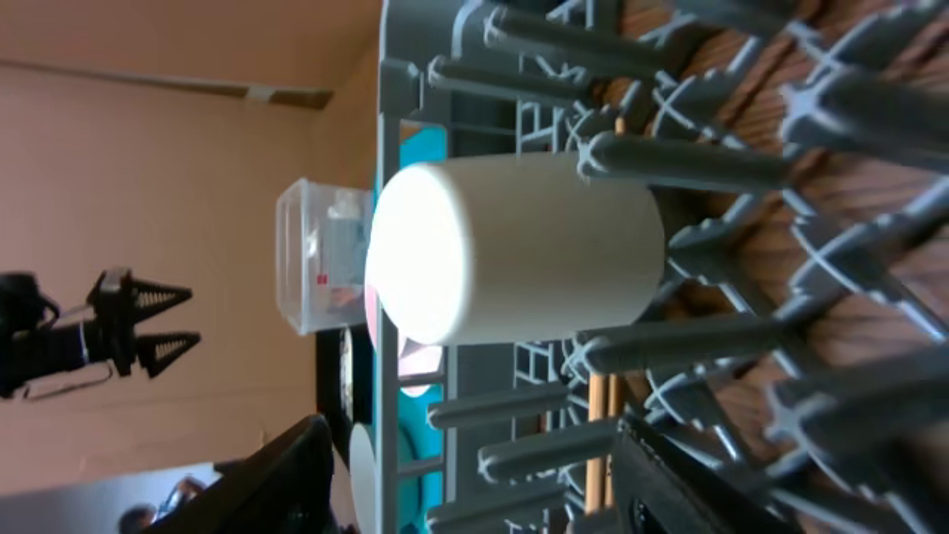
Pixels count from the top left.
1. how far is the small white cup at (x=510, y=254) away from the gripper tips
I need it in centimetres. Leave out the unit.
6.1
